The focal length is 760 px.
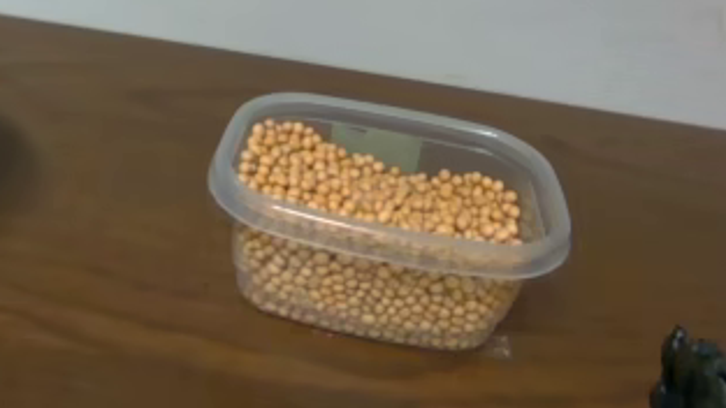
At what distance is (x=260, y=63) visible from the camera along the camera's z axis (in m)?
0.597

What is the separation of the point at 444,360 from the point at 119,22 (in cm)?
40.4

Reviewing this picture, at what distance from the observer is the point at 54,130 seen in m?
0.457

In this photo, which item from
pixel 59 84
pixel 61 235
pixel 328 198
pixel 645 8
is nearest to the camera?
pixel 328 198

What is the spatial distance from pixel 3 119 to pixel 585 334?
0.364m

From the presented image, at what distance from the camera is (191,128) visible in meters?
0.491

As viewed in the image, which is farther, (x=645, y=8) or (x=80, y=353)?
(x=645, y=8)

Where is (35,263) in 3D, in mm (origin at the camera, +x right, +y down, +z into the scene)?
(-160, 29, 354)

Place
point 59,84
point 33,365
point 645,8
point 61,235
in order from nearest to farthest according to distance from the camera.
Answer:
1. point 33,365
2. point 61,235
3. point 59,84
4. point 645,8

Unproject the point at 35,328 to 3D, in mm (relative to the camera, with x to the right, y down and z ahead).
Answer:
(-144, 55, 318)

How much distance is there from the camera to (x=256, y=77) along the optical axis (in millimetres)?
575

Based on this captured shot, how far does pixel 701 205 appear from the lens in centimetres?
53.4

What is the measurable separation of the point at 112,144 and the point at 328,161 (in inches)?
6.31

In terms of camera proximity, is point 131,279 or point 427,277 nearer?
point 427,277

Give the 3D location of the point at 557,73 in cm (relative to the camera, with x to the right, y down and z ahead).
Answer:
(15.5, -10.7, 63.0)

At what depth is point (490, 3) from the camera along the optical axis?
59.6cm

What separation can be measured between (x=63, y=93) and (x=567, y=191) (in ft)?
1.138

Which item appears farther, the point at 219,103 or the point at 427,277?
the point at 219,103

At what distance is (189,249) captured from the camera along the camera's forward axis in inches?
15.17

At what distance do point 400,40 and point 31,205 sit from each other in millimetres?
332

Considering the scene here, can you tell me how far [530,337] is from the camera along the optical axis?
381 mm

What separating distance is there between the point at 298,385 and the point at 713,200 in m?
0.352

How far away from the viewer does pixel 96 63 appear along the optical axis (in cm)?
54.6
